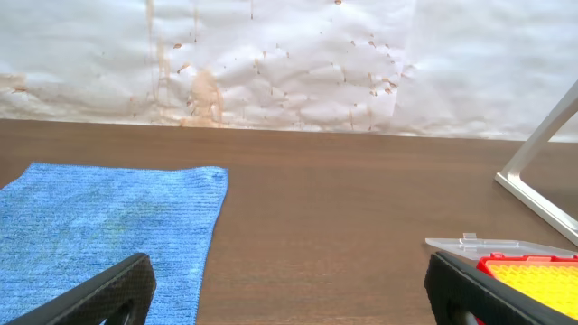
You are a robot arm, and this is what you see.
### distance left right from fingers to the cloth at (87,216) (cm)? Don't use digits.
twenty-six centimetres left

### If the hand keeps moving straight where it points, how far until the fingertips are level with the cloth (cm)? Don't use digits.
twenty centimetres

